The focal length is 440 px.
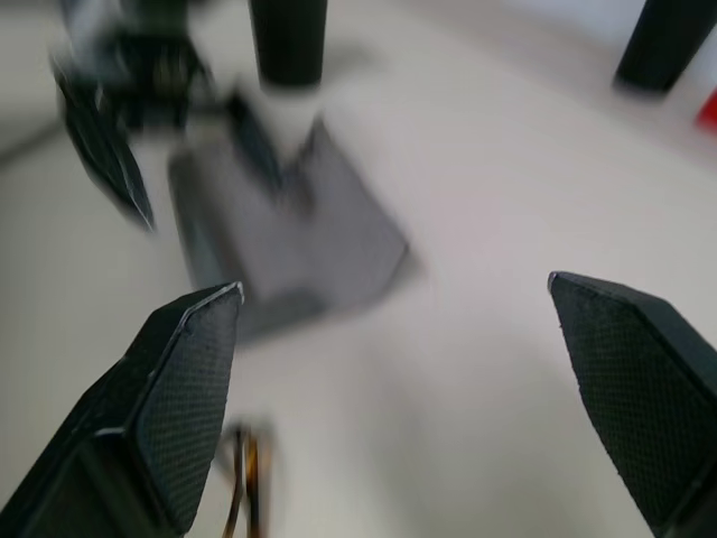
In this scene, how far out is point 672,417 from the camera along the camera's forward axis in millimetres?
62

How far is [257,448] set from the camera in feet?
0.62

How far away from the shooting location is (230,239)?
273 mm

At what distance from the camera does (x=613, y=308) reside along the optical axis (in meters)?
0.08

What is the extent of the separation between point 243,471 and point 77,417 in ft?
0.46

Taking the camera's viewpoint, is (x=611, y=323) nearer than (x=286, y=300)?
Yes

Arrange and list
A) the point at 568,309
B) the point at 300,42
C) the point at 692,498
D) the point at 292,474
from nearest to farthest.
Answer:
the point at 692,498 → the point at 568,309 → the point at 292,474 → the point at 300,42

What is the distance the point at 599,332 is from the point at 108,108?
0.835 feet

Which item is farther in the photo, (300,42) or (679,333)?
(300,42)

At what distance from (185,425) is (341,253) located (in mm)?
205

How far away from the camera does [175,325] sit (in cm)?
7.1

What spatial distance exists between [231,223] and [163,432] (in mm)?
230

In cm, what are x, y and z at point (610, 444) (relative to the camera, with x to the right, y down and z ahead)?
(4.5, 3.1, 7.8)

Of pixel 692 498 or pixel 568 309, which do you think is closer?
pixel 692 498

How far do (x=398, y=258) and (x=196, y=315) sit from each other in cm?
20.2

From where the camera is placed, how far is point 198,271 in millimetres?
253

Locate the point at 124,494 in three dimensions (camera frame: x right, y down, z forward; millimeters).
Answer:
(-30, 30, 58)

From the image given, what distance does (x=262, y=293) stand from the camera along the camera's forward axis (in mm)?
248

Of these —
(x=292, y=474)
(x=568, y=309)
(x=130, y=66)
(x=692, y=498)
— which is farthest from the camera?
(x=130, y=66)

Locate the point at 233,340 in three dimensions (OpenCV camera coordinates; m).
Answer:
(-0.025, 0.015, 0.094)

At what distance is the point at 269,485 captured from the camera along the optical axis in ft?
0.58

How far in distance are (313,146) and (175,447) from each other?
0.29 m

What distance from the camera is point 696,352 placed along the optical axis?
2.47 inches
